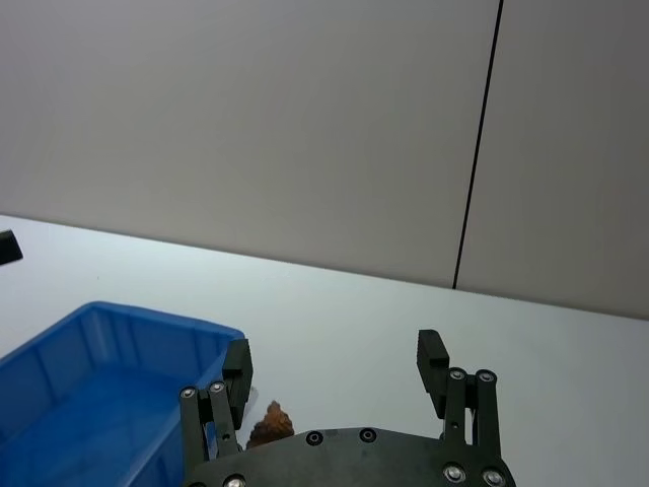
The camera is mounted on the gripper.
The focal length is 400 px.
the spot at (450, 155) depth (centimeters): 50.7
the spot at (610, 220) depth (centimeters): 47.8
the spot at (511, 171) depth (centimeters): 49.2
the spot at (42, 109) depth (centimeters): 66.0
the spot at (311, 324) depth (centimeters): 48.9
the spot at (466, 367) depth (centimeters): 42.3
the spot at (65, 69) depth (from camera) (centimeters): 61.7
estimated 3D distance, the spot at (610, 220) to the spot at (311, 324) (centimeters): 38.3
